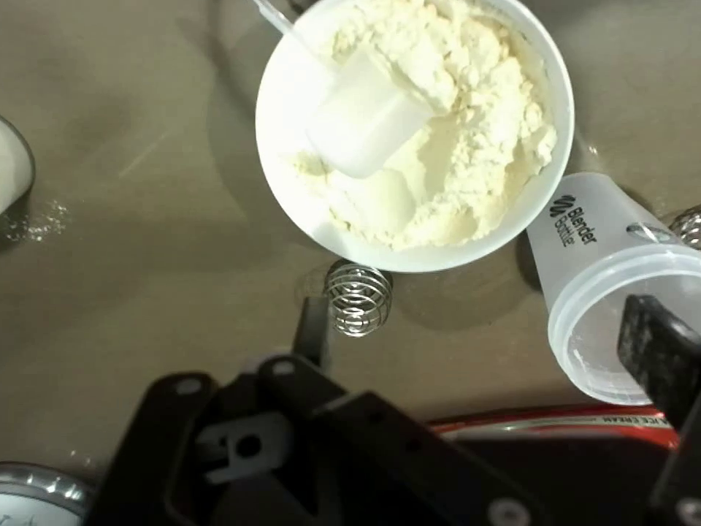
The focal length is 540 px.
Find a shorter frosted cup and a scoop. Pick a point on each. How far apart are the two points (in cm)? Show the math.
Shorter frosted cup: at (599, 226), depth ≈ 28.5 cm
Scoop: at (364, 120), depth ≈ 27.7 cm
Gap across the image ≈ 13.6 cm
Depth gap = 28.5 - 27.7 = 0.8 cm
Total distance = √(gap across the image² + depth gap²) = √(13.6² + 0.8²) = 13.6 cm
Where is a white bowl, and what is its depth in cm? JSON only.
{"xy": [413, 256], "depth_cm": 33.1}
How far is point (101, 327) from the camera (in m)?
0.445
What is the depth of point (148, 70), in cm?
33.2
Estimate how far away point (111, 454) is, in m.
0.537
